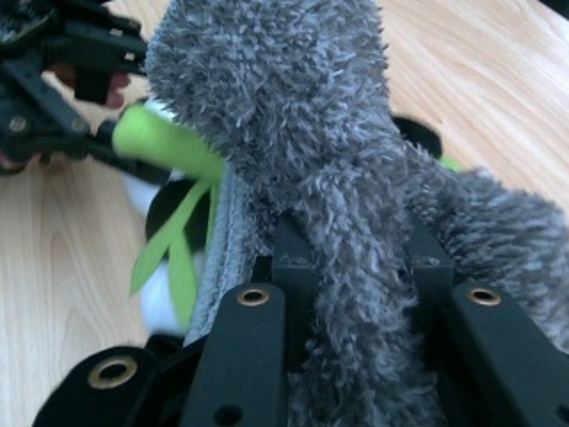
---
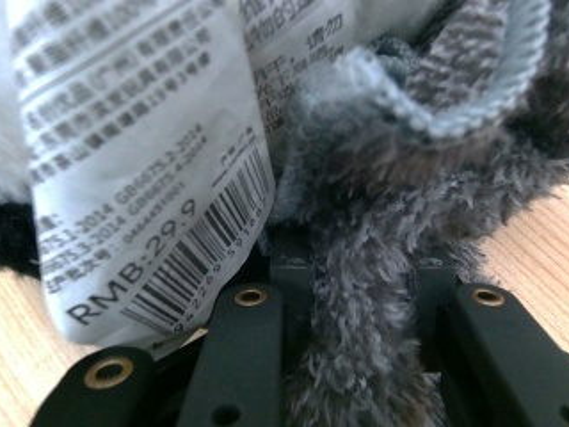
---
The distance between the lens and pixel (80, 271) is 7 centimetres.
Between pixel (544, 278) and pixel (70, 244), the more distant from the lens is pixel (544, 278).
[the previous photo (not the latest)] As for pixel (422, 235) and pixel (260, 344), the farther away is pixel (422, 235).
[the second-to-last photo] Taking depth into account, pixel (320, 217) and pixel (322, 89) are 3 centimetres apart.
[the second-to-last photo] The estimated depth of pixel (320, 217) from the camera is 8 centimetres.
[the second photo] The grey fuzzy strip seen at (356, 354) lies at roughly 7 centimetres from the camera.
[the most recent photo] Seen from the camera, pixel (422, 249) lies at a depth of 8 centimetres.
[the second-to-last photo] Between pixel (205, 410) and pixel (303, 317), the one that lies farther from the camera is pixel (303, 317).
